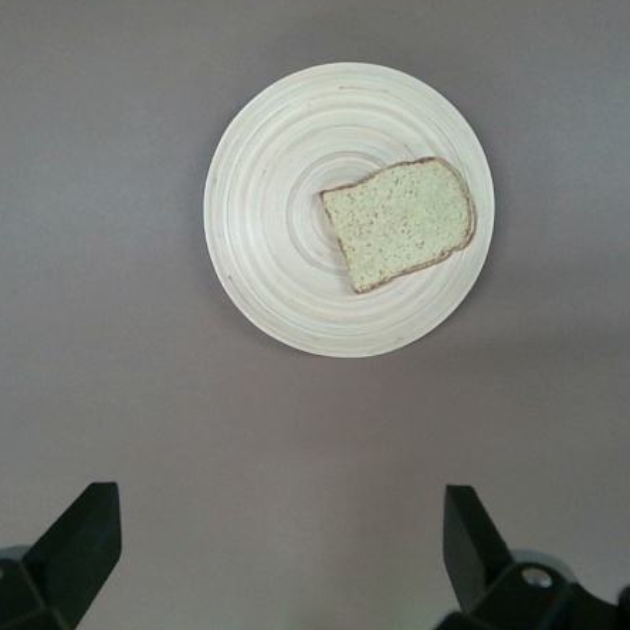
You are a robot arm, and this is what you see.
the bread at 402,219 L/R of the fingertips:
right
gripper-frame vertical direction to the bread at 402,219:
up
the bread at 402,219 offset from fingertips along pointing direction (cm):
42.0
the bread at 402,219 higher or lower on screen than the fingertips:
higher
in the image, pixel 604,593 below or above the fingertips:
below
